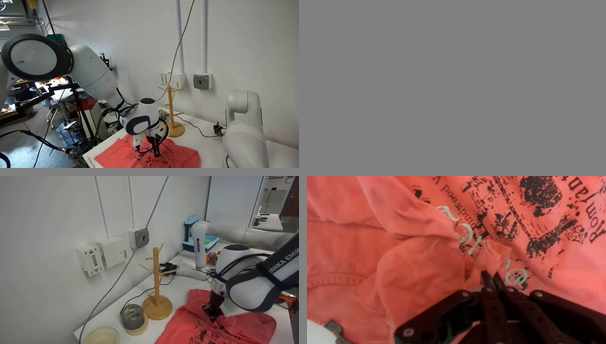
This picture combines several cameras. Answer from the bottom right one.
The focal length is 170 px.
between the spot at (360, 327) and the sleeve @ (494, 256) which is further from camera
spot at (360, 327)
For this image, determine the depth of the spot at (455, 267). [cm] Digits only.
18.2
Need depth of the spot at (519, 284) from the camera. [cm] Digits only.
20.7
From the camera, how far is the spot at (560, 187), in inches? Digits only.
6.6
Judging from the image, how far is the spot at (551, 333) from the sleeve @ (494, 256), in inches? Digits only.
3.9
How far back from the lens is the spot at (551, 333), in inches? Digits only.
3.0
